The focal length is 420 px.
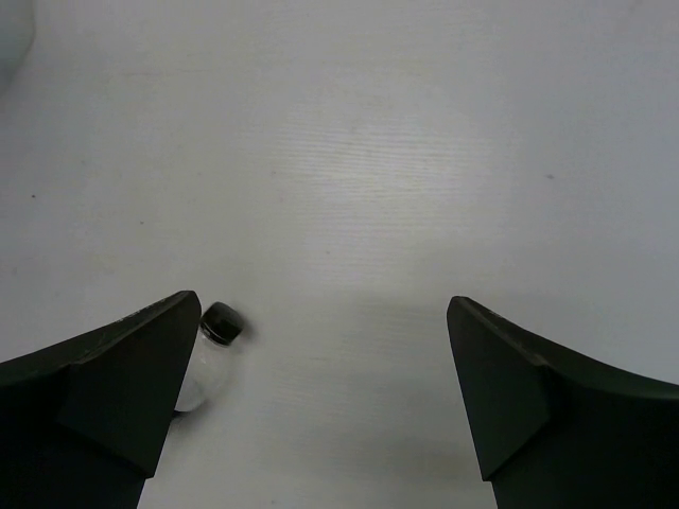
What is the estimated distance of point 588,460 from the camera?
0.220 ft

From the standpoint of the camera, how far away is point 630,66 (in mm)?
279

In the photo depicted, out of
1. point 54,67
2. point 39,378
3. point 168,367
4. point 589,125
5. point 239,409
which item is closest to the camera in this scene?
point 39,378

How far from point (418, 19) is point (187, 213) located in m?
0.239

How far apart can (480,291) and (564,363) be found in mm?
216

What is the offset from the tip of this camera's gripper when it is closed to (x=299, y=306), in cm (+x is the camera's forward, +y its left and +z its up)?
(17.4, 2.5, -1.9)

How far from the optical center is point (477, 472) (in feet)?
0.954

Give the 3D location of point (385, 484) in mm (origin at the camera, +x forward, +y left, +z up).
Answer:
(304, -34, -165)

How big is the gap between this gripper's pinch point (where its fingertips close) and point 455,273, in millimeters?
174

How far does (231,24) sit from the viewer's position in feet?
1.133

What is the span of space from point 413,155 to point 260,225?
13.0cm

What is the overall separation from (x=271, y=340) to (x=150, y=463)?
8.40 inches

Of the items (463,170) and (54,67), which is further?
(54,67)

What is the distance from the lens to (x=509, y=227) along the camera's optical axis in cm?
29.2

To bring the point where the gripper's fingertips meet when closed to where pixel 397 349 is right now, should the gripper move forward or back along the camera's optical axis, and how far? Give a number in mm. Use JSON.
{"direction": "forward", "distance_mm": 156}

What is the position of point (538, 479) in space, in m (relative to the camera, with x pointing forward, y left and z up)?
(0.083, -0.040, -0.044)

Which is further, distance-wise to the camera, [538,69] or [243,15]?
[243,15]

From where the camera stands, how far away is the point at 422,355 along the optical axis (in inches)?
11.88

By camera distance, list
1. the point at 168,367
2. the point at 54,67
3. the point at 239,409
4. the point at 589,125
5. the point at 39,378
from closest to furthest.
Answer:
the point at 39,378 → the point at 168,367 → the point at 589,125 → the point at 239,409 → the point at 54,67

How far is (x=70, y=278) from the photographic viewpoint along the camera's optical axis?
1.219 ft

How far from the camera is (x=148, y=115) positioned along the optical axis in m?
0.360

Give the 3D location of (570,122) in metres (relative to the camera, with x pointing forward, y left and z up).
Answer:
(0.286, -0.160, 0.096)

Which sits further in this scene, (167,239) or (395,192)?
(167,239)

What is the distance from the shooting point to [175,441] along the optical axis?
34.3cm

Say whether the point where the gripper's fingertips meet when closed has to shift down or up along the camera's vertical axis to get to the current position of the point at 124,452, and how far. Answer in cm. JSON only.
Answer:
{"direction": "down", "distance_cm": 3.0}

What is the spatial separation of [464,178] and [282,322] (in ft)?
0.573

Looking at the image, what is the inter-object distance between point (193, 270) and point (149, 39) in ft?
0.688
